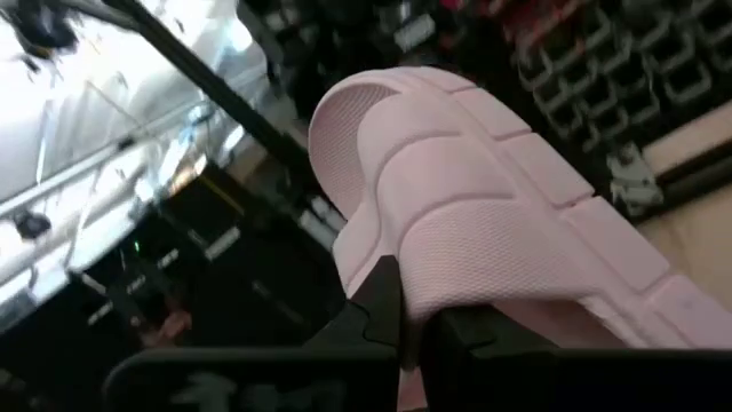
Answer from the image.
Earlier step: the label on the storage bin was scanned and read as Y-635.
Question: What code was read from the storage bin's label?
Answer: Y-635

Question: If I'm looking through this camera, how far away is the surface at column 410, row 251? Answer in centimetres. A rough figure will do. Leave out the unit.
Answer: 9

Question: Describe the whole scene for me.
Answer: A pale pink slide sandal is right in front of a black gripper, filling much of the middle and right of the view. Behind it is a blurry, tilted indoor space with dark shapes and a bright ceiling with lights. A dark grid-like pattern shows at the upper right.

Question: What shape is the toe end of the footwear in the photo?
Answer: Rounded

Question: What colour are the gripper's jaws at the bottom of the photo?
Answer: The gripper's jaws are black.

